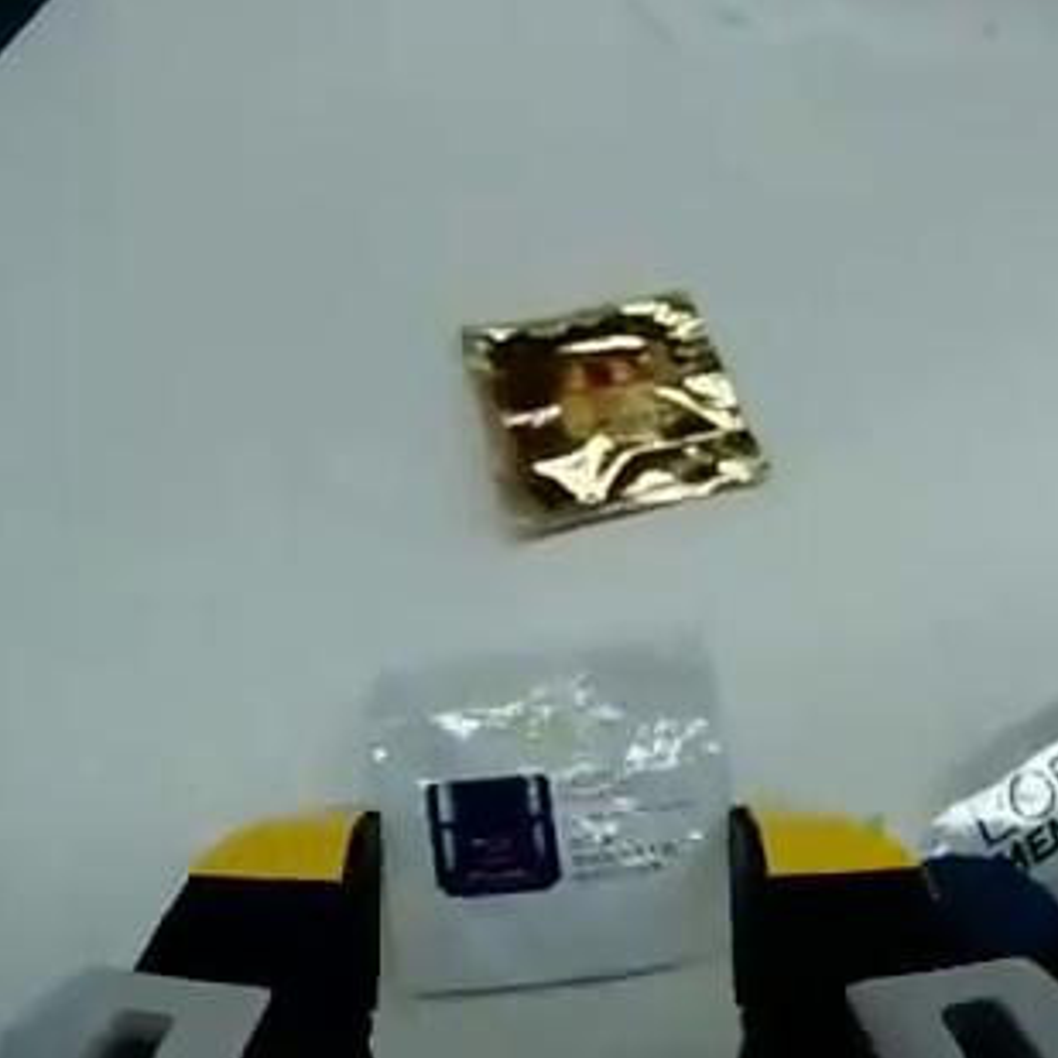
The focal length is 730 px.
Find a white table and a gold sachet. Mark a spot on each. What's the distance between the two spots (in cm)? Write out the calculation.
White table: at (220, 344), depth ≈ 19.2 cm
Gold sachet: at (618, 409), depth ≈ 17.5 cm
Offset across the image ≈ 11.3 cm
Depth offset = 19.2 - 17.5 = 1.7 cm
Total distance = √(offset across the image² + depth offset²) = √(11.3² + 1.7²) = 11.4 cm
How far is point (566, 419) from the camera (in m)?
0.174
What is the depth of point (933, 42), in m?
0.302
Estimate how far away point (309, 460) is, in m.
0.171
